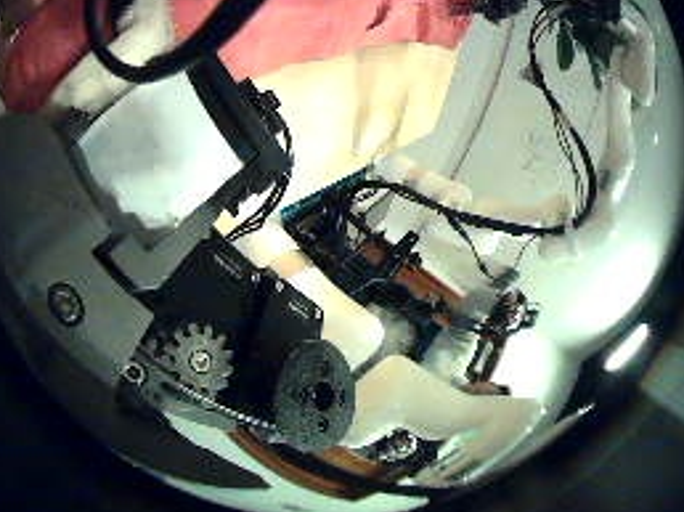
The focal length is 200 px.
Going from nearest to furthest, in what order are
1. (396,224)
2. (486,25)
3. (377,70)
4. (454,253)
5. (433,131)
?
(377,70)
(486,25)
(433,131)
(454,253)
(396,224)

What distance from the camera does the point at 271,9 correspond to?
0.07 metres

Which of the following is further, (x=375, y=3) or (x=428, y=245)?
(x=428, y=245)

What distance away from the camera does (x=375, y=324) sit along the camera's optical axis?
0.32 m

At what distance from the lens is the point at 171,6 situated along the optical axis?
0.03 meters

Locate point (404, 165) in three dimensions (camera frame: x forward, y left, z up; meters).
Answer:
(0.551, -0.193, 0.253)

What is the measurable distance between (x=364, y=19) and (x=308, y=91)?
0.14 m

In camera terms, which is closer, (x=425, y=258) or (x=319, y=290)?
(x=319, y=290)

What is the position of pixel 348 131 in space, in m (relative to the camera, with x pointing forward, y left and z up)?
(0.326, -0.016, 0.227)

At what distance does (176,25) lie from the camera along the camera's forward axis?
4.7 centimetres

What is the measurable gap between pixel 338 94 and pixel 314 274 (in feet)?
0.96

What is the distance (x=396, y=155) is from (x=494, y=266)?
1290 millimetres

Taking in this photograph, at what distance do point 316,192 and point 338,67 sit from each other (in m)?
0.32

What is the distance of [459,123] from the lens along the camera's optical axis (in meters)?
0.95

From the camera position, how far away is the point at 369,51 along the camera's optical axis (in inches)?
7.90

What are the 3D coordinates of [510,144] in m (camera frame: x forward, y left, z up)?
(0.849, -1.013, 0.499)

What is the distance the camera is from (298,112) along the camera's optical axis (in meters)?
0.22

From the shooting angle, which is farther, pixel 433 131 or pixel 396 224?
pixel 396 224

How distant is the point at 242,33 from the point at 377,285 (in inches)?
35.68

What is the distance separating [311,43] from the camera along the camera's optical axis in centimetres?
13.3

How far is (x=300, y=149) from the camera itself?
0.28 metres

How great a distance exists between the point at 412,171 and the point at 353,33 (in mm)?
441

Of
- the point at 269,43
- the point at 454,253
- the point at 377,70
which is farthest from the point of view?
the point at 454,253
